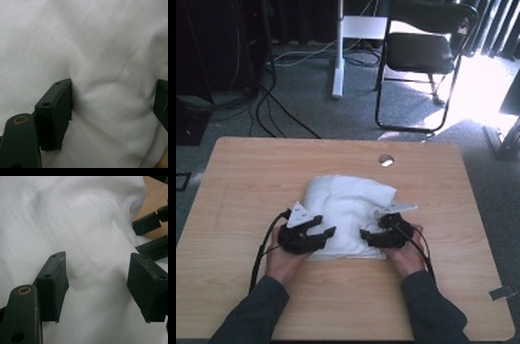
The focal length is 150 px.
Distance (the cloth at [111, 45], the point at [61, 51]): 4.7cm
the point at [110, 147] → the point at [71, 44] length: 8.2cm
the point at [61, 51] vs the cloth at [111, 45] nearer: the cloth at [111, 45]
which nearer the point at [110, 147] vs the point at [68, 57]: the point at [110, 147]
